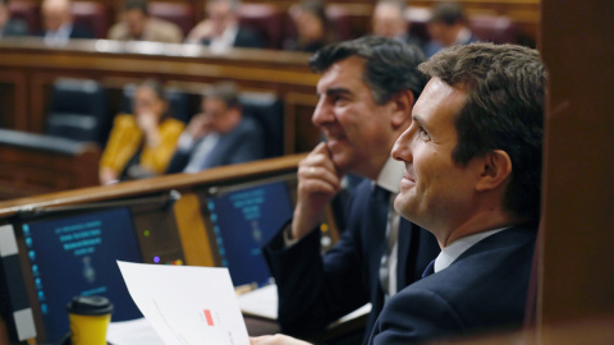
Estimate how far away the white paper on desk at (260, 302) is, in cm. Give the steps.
Edges: (237, 301), (278, 301)
True span ≈ 8.4 cm
Apparent span = 278 − 237 = 41 px
Focal length ≈ 850 px
Distance = focal length × true span / apparent span = 850 × 8.4 / 41 = 174.1 cm
